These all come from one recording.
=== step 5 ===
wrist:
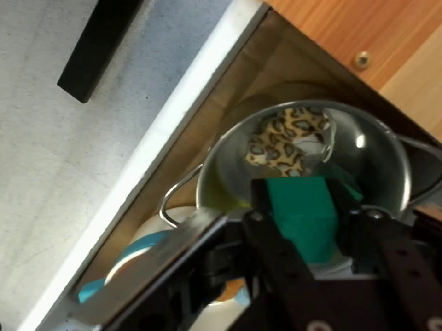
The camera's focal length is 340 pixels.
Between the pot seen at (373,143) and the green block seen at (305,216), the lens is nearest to the green block.
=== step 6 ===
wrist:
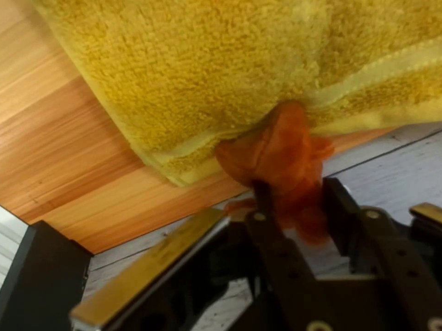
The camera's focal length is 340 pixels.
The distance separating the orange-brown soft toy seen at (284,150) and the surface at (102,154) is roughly 10.5cm.
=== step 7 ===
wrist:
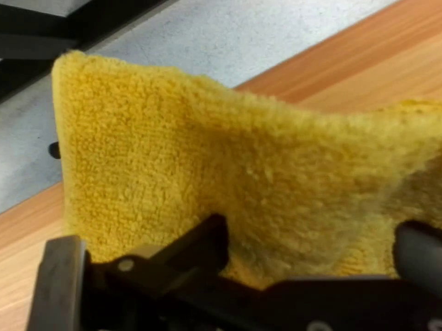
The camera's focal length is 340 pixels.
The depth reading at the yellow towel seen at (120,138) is 14.0cm.
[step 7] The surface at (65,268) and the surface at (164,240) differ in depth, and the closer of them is the surface at (65,268).
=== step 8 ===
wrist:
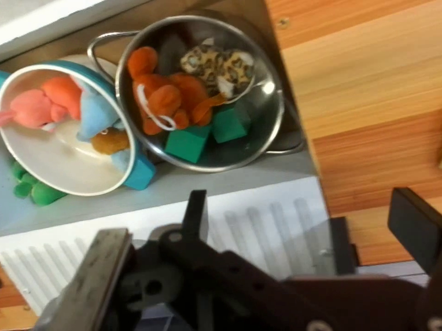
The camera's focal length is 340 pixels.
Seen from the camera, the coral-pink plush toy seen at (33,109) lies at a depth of 31.0cm.
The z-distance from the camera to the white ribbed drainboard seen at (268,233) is 25.8cm.
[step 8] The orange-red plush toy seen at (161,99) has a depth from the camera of 24.7cm.
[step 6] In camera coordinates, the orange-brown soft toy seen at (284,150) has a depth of 14.8cm.
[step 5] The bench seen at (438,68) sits 13.5cm from the camera.
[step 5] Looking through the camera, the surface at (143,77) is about 75.8cm away.
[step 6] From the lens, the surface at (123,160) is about 19.7cm away.
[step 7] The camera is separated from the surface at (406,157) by 10.7cm.
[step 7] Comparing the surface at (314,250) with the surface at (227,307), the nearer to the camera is the surface at (227,307).
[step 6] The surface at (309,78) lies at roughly 15.0cm from the camera.
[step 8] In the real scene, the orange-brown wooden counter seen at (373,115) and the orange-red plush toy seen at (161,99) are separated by 14.4cm, point to point.
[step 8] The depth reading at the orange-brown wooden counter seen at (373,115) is 20.2cm.
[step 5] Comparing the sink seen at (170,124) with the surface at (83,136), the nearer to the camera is the sink seen at (170,124).
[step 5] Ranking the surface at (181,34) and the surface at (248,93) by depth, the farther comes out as the surface at (181,34).
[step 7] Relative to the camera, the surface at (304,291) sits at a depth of 8.2cm.
